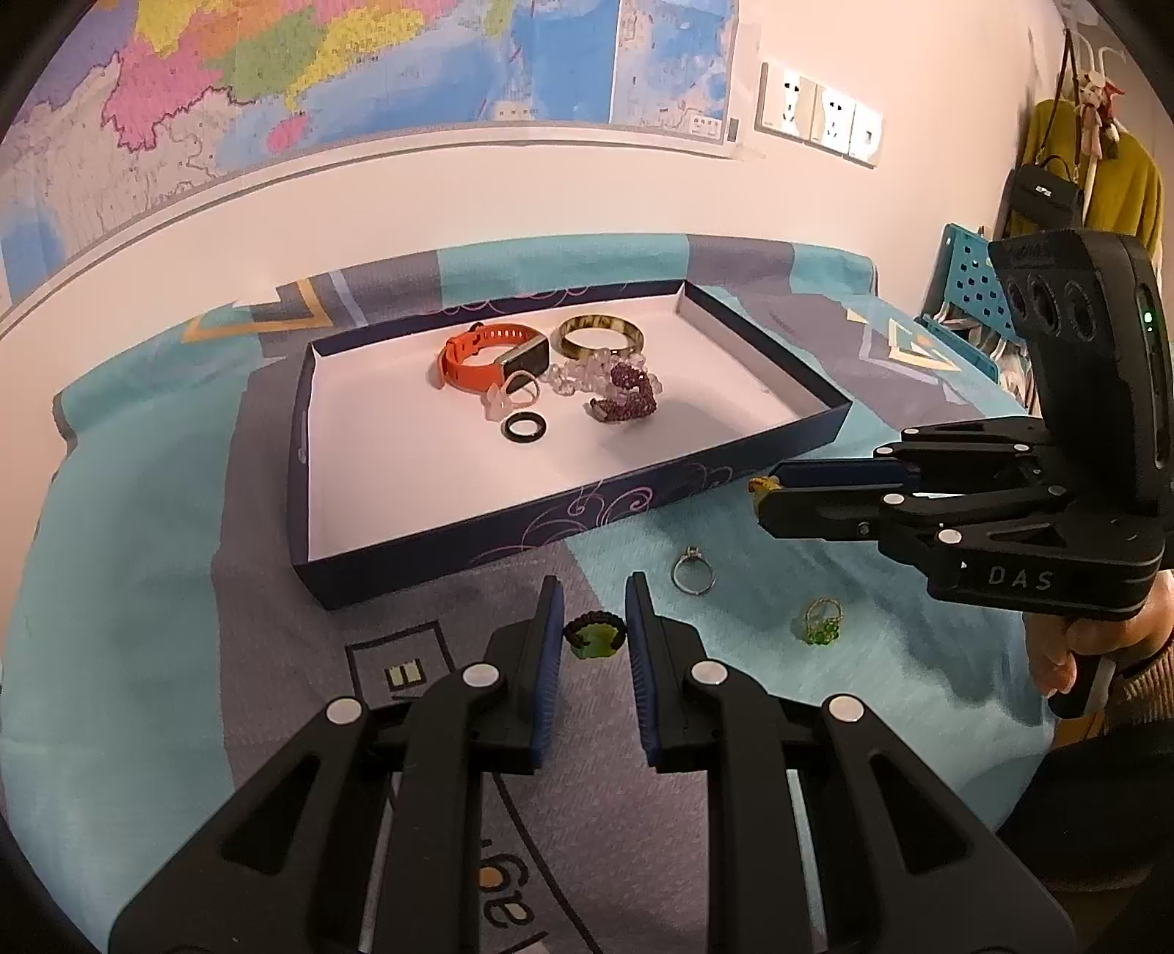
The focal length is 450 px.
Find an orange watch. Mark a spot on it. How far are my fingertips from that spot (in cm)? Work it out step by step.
Where the fingertips would meet: pixel (590, 591), depth ~ 13.1 cm
Orange watch: pixel (532, 349), depth ~ 25.9 cm
Ahead = object depth - fingertip depth = 25.9 - 13.1 = 12.8 cm
Right of the fingertips ~ -3.4 cm
Down from the fingertips ~ -10.8 cm
Distance = sqrt(ahead**2 + right**2 + down**2) = sqrt(12.8**2 + (-3.4)**2 + (-10.8)**2) = 17.1 cm
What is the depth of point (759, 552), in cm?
19.6
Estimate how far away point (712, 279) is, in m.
0.46
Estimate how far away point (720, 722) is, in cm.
6.6
